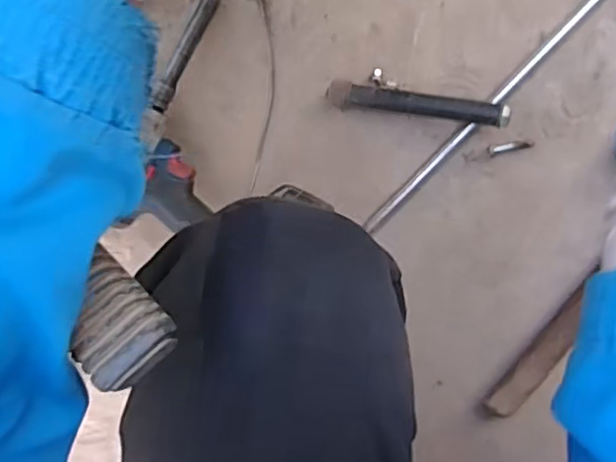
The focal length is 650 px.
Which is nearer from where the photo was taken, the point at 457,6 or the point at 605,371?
the point at 605,371

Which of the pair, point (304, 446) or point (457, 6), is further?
point (457, 6)

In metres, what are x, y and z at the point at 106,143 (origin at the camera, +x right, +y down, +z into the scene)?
(-0.073, -0.032, 0.243)

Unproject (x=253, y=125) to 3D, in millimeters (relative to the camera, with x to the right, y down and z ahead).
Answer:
(-56, -111, 689)

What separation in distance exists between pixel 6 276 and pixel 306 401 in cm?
16.7

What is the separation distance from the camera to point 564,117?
63.3 centimetres

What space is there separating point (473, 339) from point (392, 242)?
0.129 metres

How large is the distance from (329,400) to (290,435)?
2.7 cm

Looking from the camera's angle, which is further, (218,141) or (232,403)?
(218,141)

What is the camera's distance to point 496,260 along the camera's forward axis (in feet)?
2.141

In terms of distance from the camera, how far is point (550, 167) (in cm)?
63.8

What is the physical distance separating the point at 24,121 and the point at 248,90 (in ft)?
1.584

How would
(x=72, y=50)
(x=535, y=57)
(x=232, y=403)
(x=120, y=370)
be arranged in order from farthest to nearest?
(x=535, y=57)
(x=232, y=403)
(x=120, y=370)
(x=72, y=50)

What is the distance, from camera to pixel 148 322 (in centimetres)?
28.4

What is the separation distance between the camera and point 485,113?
2.025 ft

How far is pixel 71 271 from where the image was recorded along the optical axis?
24.4cm

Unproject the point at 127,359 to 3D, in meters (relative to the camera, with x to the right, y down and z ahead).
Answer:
(-0.076, 0.054, 0.278)

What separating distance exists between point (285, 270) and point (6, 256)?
14.2cm

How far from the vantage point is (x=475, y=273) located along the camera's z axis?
0.658 metres

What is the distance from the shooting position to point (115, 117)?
0.801 feet

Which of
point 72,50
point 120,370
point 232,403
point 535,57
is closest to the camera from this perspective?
point 72,50

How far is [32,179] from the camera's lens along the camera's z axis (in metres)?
0.226

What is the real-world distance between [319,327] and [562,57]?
1.454 feet
